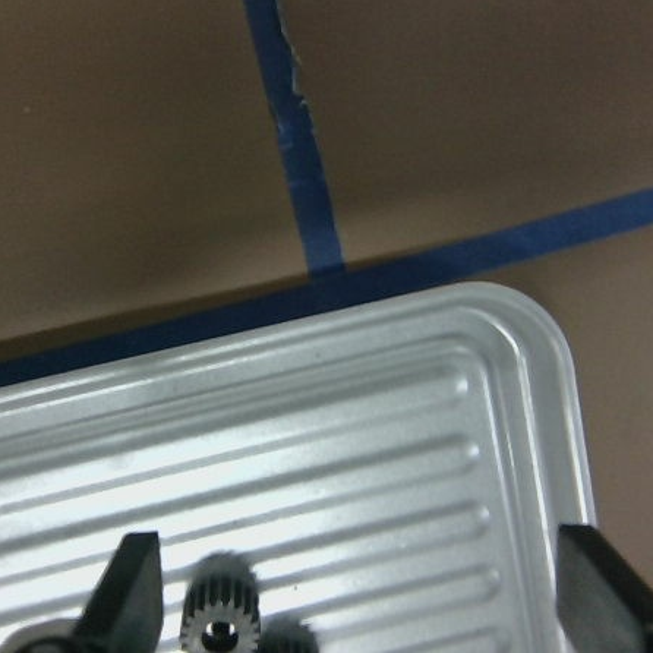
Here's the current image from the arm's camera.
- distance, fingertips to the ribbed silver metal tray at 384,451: 3cm
